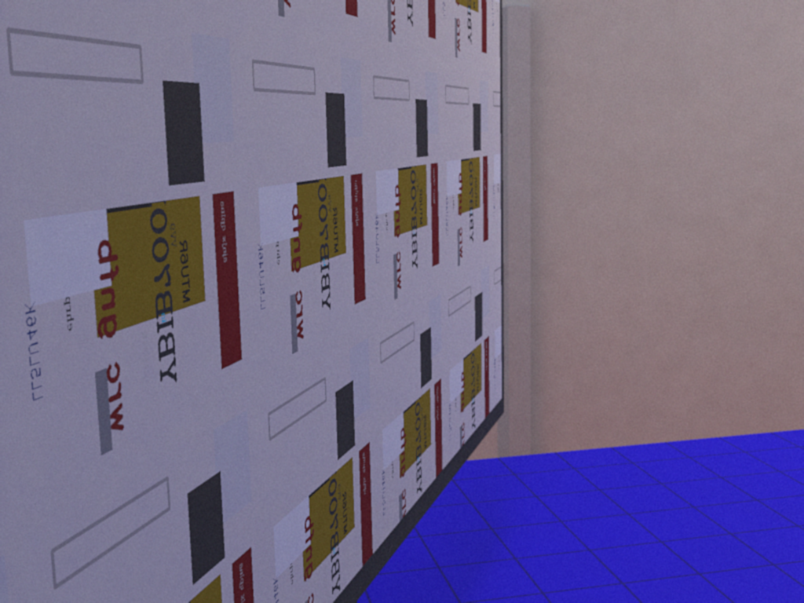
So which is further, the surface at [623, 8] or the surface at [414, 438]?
surface at [623, 8]
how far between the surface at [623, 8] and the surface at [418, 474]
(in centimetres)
232
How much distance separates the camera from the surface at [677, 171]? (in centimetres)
254
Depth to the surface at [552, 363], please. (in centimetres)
278
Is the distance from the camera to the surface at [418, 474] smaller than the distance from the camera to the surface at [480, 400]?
yes
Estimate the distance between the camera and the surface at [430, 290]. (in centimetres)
44
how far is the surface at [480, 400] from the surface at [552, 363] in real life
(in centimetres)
228
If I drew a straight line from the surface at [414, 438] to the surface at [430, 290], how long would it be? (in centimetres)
6
